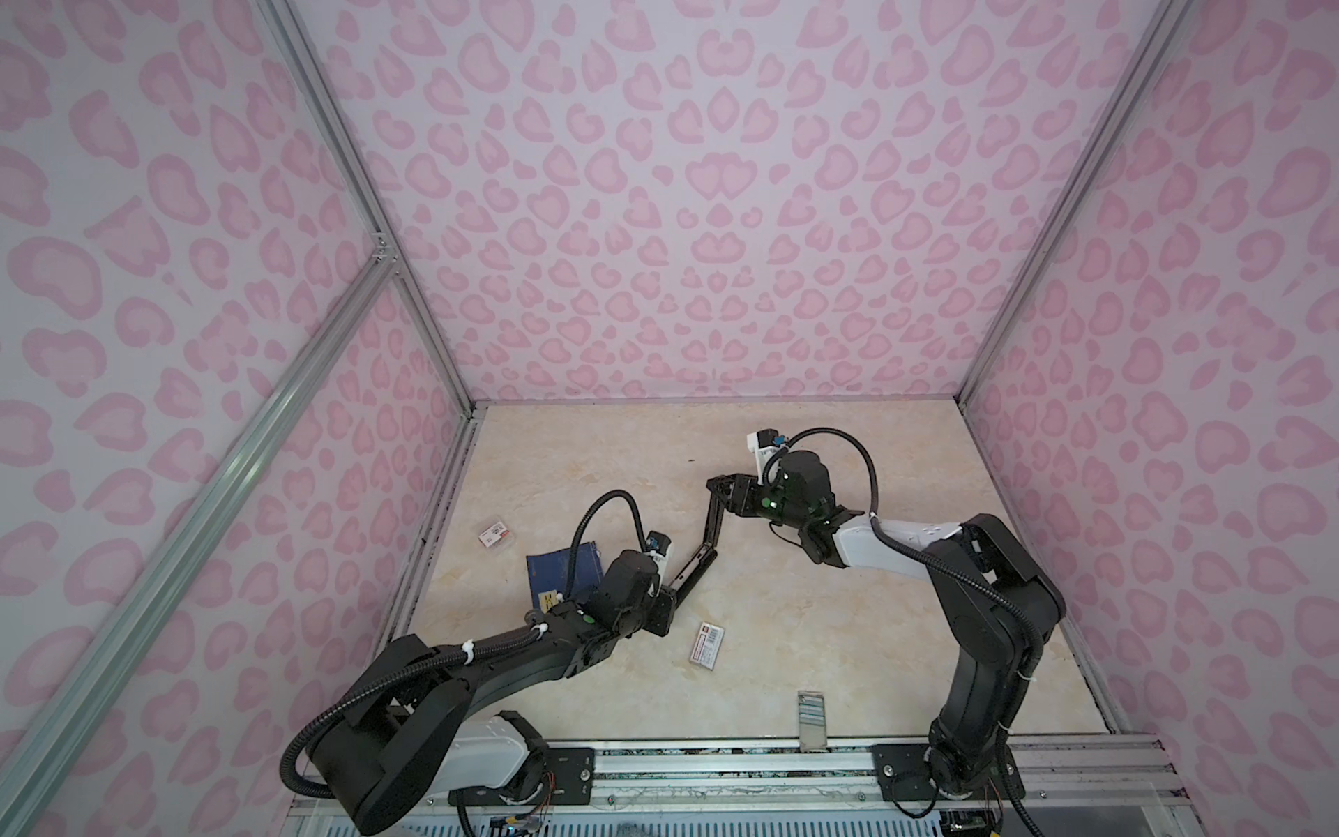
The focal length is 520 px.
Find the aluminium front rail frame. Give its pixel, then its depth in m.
(667, 790), 0.738 m
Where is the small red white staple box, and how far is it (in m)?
(496, 533), 0.972 m
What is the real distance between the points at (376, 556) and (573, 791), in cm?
53.4
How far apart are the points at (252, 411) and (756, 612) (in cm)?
79.3
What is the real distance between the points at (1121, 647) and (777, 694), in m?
0.57
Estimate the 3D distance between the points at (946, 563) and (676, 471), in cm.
65.3
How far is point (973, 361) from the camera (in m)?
1.19
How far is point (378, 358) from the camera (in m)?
0.94
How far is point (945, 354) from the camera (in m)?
1.18
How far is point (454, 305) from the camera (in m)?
1.06
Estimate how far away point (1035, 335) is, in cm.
103.6
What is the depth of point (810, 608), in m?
0.91
